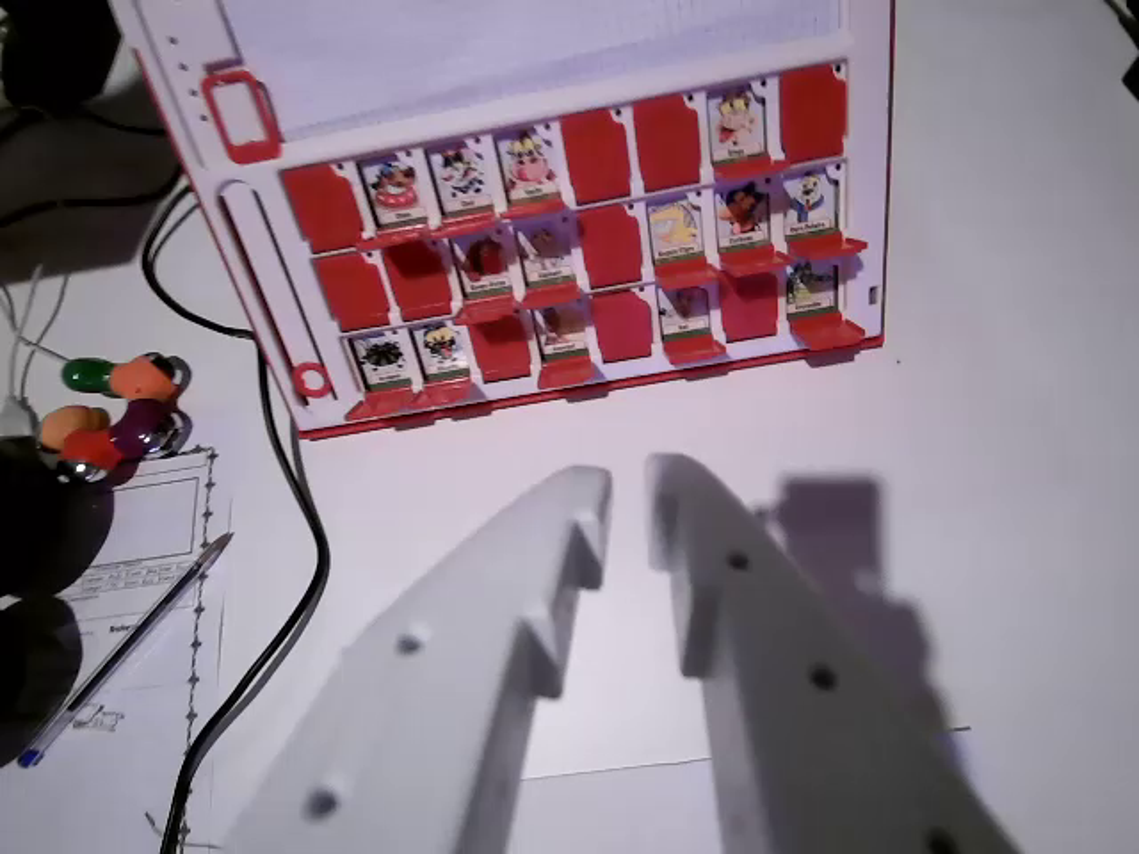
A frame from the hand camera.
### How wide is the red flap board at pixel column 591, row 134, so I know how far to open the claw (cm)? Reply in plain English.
The width of the red flap board at pixel column 591, row 134 is 2.8cm.

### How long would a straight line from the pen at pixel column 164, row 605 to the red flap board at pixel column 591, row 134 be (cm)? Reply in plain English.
The red flap board at pixel column 591, row 134 lies at a distance from the pen at pixel column 164, row 605 of about 31.4cm.

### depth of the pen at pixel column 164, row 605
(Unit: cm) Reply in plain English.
From where the picture was taken, the pen at pixel column 164, row 605 is about 31.6cm away.

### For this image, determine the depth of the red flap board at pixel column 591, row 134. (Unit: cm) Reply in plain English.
Measured from the camera, the red flap board at pixel column 591, row 134 is 27.2cm away.

